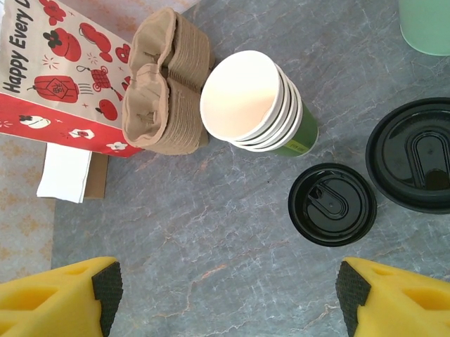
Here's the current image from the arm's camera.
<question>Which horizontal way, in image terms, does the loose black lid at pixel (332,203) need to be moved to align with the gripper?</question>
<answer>Left.</answer>
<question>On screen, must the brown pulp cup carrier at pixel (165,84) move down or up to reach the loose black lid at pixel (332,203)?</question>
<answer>Down.</answer>
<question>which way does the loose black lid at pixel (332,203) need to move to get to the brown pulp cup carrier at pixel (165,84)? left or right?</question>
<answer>Left.</answer>
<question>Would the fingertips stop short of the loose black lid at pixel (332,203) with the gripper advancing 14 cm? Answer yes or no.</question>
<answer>Yes.</answer>
